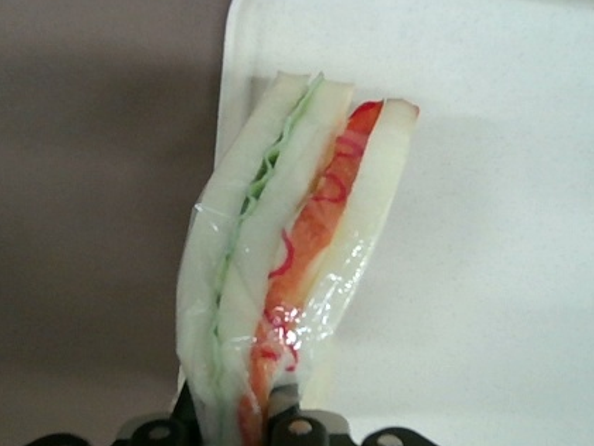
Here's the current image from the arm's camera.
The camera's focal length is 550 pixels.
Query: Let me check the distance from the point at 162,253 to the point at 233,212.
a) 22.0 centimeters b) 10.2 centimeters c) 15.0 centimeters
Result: b
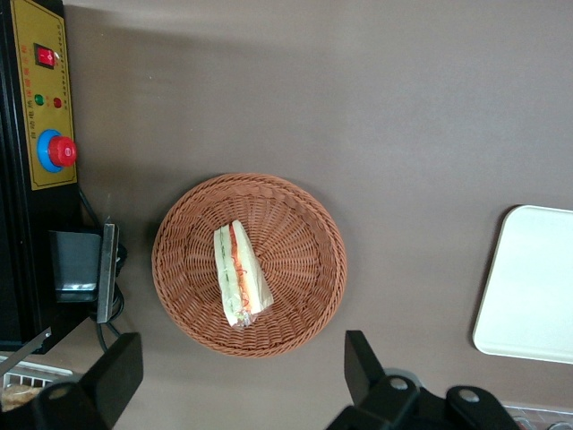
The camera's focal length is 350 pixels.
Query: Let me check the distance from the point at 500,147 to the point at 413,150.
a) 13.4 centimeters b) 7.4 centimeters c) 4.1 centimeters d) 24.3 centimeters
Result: a
